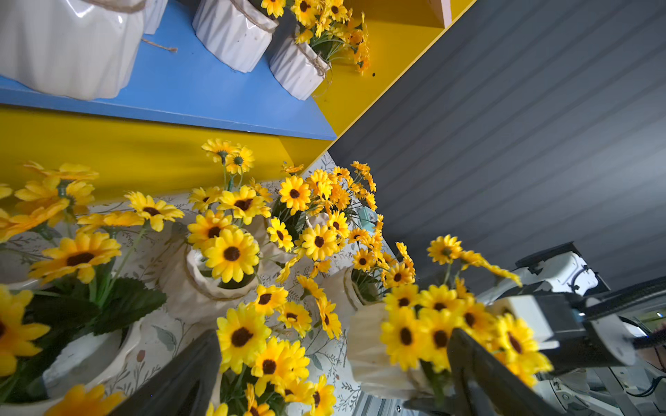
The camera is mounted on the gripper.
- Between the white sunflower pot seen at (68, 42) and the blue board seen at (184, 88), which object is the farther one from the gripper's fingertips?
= blue board
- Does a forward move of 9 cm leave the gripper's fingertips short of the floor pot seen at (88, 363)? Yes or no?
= No.
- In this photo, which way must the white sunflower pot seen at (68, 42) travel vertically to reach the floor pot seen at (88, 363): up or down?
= down
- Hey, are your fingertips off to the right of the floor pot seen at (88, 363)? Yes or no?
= Yes.
